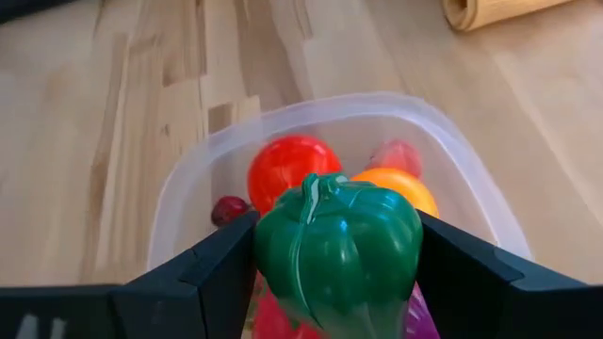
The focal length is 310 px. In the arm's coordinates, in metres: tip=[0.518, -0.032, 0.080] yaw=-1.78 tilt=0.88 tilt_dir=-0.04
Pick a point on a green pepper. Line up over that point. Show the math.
Green pepper: pixel (336, 250)
Going straight down, the gripper lands at: (336, 223)
Error right in the image ≈ 0.003 m
Error up in the image ≈ -0.017 m
Image right, in the arm's axes = (cos(yaw), sin(yaw)) = (cos(-1.78), sin(-1.78)) = (-0.208, -0.978)
Image up, in the arm's axes = (-sin(yaw), cos(yaw)) = (0.978, -0.208)
Move = error right × image right + error up × image up = 0.003 × (-0.208, -0.978) + (-0.017) × (0.978, -0.208) = (-0.017, 0.001) m
Target = tip + move = (0.518, -0.032) + (-0.017, 0.001) = (0.501, -0.031) m
Distance to move = √((-0.017)² + 0.001²) = 0.017 m
Lined up to begin with (within 0.02 m)? 0.017 < 0.02, so yes
